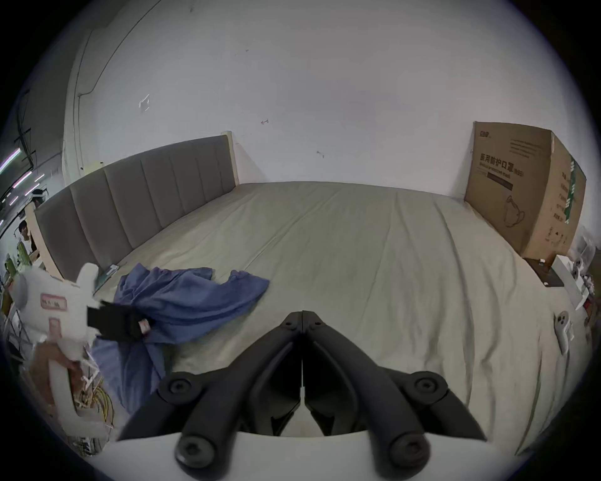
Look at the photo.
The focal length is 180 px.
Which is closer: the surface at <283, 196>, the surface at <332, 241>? surface at <332, 241>
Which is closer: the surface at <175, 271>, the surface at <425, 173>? surface at <175, 271>
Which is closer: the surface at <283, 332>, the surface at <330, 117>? surface at <283, 332>
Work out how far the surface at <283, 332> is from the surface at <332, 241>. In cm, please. 39.2
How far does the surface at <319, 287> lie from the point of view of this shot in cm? 33.1
